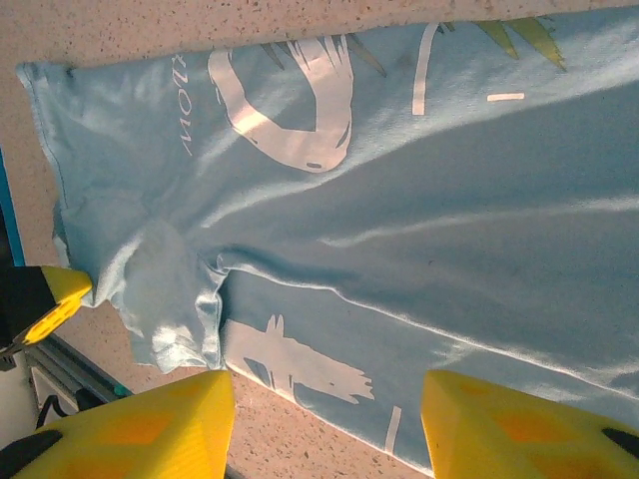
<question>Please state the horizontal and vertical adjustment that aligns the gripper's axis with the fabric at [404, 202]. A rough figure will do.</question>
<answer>0.04 m to the right / 0.01 m up</answer>
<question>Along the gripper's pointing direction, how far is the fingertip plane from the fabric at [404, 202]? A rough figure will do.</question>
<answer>Roughly 0.10 m</answer>
